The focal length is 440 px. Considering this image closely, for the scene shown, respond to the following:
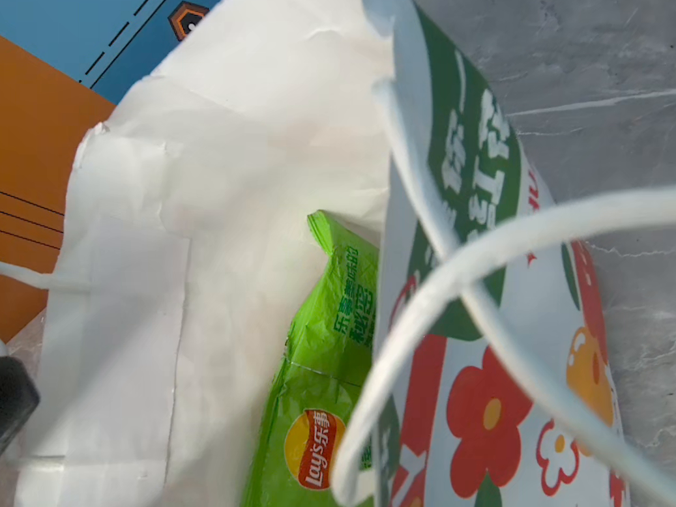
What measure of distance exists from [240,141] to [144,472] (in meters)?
0.14

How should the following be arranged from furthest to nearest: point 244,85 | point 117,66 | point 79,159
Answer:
point 117,66 > point 79,159 > point 244,85

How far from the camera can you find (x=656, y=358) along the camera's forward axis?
261 millimetres

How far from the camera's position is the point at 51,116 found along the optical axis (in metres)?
0.56

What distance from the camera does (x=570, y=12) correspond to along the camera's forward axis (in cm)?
36.9

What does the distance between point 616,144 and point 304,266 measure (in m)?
0.25

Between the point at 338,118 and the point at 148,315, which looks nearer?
the point at 338,118

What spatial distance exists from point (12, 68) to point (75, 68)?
0.06 m

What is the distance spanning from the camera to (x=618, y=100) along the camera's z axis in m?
0.32

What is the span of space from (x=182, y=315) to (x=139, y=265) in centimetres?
2.8

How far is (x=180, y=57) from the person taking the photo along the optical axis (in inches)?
5.89

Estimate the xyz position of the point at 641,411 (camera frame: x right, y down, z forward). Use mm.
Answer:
(194, 95, 257)

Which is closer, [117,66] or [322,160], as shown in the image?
[322,160]

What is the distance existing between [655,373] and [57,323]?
32.7 centimetres

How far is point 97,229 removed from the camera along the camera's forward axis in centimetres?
19.7

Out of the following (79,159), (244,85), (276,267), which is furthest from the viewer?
(276,267)

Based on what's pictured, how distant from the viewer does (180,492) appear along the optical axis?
19.5cm

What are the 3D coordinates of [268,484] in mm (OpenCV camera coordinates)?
(-34, 107, 212)

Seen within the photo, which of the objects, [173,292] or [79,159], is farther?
[173,292]

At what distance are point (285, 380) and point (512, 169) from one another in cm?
15.3

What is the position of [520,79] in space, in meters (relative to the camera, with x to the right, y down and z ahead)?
(0.158, -0.139, 0.379)

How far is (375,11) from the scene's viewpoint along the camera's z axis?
99 millimetres

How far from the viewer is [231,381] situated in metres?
0.22
